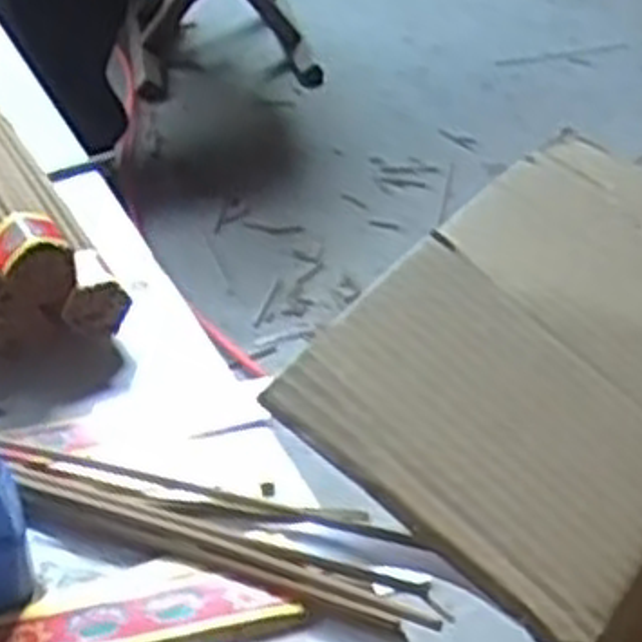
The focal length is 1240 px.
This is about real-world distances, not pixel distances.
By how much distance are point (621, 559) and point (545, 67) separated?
131.4cm

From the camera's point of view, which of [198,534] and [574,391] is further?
[574,391]

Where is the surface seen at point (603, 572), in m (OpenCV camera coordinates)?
(0.104, 0.093, 0.459)

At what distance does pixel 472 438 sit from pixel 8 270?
0.206 metres

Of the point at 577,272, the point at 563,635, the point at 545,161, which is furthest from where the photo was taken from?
the point at 545,161

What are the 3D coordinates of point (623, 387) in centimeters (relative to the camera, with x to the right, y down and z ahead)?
(12.5, 2.8, 51.9)

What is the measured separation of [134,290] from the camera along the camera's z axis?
59.4 centimetres

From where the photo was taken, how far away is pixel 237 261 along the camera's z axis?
1346mm

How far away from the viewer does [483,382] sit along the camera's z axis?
49.6 centimetres

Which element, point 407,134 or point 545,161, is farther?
point 407,134

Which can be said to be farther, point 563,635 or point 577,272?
point 577,272

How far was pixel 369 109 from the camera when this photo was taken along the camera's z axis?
159.8cm

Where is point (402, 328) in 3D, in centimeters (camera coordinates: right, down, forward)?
(3.2, 0.3, 49.5)

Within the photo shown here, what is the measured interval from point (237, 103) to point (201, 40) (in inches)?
7.74

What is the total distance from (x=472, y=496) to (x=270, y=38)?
1.313 m

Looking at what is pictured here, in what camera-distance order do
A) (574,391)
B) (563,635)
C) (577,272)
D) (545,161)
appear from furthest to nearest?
(545,161) → (577,272) → (574,391) → (563,635)

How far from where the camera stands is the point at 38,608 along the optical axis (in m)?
0.438

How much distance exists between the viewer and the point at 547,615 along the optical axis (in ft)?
1.448

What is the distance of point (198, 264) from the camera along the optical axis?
1.328 m

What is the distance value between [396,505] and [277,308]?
32.85 inches

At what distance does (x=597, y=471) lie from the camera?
1.597ft

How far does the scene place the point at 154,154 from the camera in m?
1.495

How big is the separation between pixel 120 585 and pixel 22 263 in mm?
152
